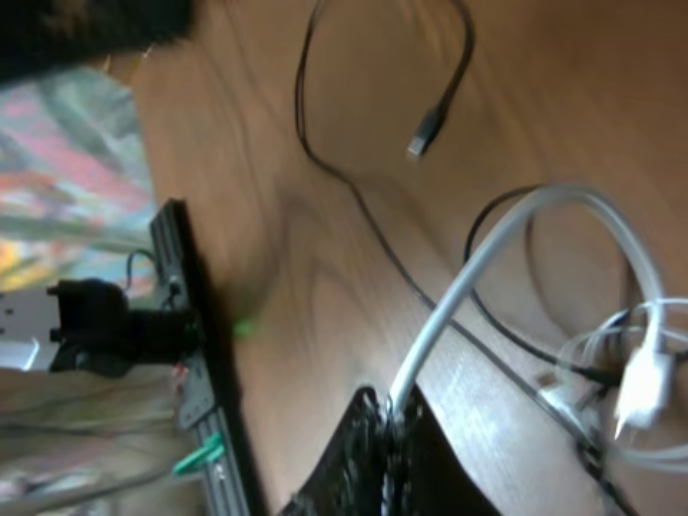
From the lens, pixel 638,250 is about 28.4 cm away.
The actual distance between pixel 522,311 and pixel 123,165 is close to 97.3 cm.
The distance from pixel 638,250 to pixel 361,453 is 28.9 cm.
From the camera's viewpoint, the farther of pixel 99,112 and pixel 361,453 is pixel 99,112.
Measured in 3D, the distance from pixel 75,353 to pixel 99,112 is 64.6 cm.
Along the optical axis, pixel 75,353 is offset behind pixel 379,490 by 38.8 cm.
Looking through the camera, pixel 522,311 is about 32.8 cm away.
